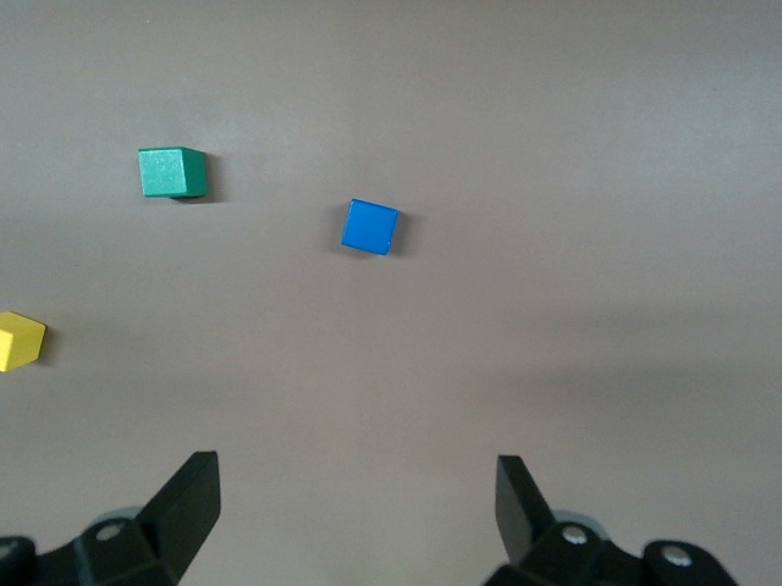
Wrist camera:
If the robot picked up the block at (370, 222), would it need to carry it left or right to reach the green cube at (172, 170)? Return JSON.
=> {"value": "left"}
Would you say the block at (370, 222) is narrower than 3cm? Return JSON.
=> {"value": false}
Does the green cube at (172, 170) measure under 10cm across? Return JSON.
=> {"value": true}
